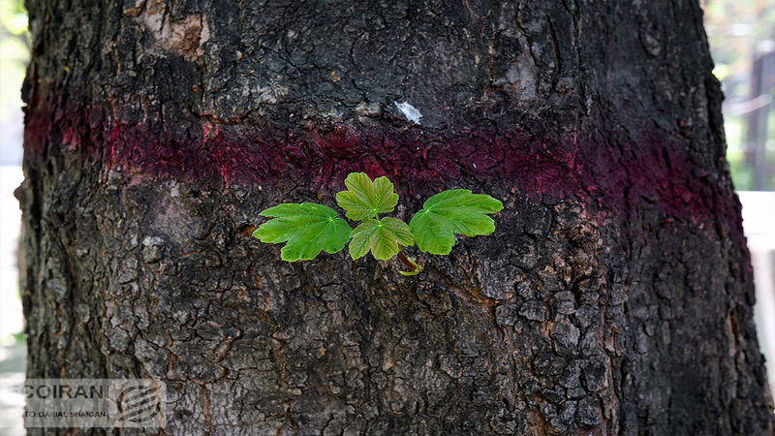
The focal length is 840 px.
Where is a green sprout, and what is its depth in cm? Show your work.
Pixel: (375, 229)
Endpoints: (253, 233), (501, 209)
Apparent size = √((501 − 253)² + (233 − 209)²) = 249 px
Physical size ≈ 15.1 cm
Depth = focal length × physical size ÷ apparent size = 840 × 15.1 ÷ 249 = 50.9 cm
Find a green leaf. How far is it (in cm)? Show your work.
Pixel: (303, 230)
Endpoints: (256, 229), (349, 233)
Apparent size = √((349 − 256)² + (233 − 229)²) = 93 px
Physical size ≈ 5.6 cm
Depth = focal length × physical size ÷ apparent size = 840 × 5.6 ÷ 93 = 50.6 cm
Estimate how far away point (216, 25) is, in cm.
58.2
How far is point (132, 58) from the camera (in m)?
0.596
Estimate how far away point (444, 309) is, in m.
0.569
